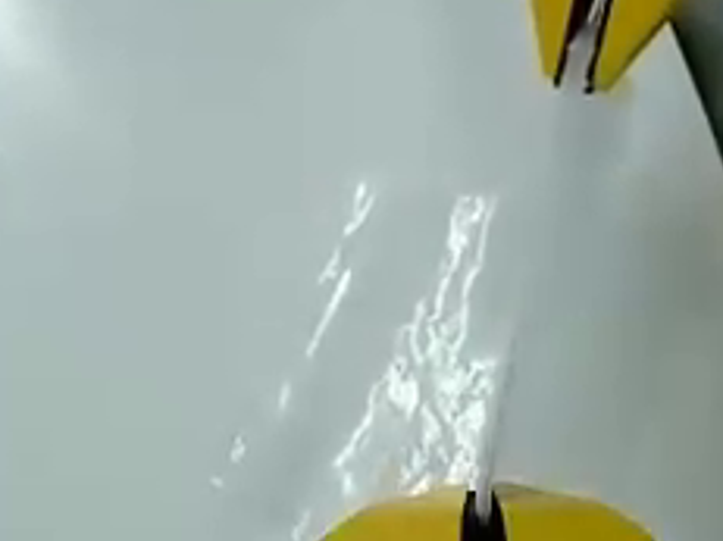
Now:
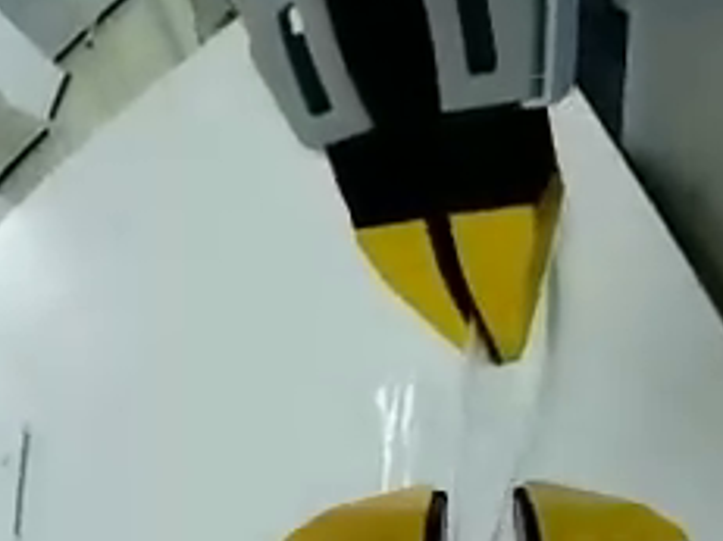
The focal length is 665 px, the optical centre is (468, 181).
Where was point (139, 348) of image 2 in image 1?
[131, 97]
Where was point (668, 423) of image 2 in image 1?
[662, 269]
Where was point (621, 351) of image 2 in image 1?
[631, 191]
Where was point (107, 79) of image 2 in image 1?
out of view
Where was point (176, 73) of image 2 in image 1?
out of view
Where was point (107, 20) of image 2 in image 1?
out of view
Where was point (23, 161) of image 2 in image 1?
out of view
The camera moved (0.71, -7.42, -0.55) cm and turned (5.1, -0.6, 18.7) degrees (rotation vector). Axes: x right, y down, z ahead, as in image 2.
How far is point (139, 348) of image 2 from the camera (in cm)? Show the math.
In image 1: (131, 97)
Lens distortion: too large to triangulate
Estimated depth ≈ 48.9 cm
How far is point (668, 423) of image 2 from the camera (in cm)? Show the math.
In image 1: (662, 269)
Lens distortion: too large to triangulate
Estimated depth ≈ 26.6 cm
